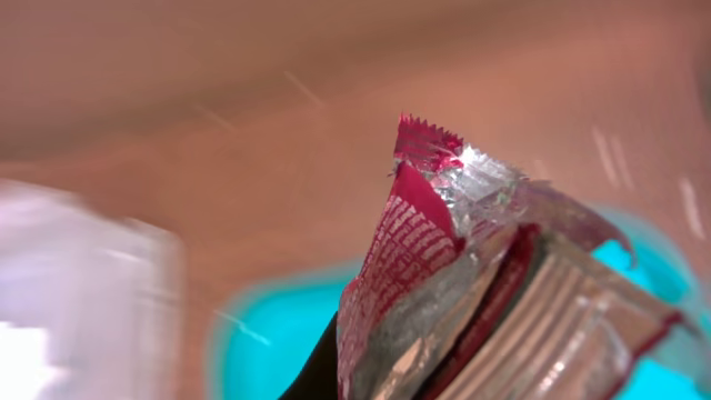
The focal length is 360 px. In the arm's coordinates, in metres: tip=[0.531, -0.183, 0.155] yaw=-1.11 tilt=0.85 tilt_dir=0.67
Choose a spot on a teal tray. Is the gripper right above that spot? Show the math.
Teal tray: at (270, 328)
Where the gripper would land: (407, 336)
Offset right in the picture ~ -0.099 m
Offset up in the picture ~ 0.005 m
Picture right, in the arm's axes = (cos(yaw), sin(yaw)) = (cos(-1.11), sin(-1.11)) = (0.445, -0.896)
Picture up, in the arm's axes = (-sin(yaw), cos(yaw)) = (0.896, 0.445)
Move = offset right * picture right + offset up * picture up = -0.099 * (0.445, -0.896) + 0.005 * (0.896, 0.445) = (-0.040, 0.091) m
Goal = tip + move = (0.531, -0.183) + (-0.040, 0.091) = (0.491, -0.092) m
Distance to move = sqrt((-0.040)**2 + 0.091**2) = 0.099 m
Lined up (within 0.02 m)? 0.099 >= 0.02, so no
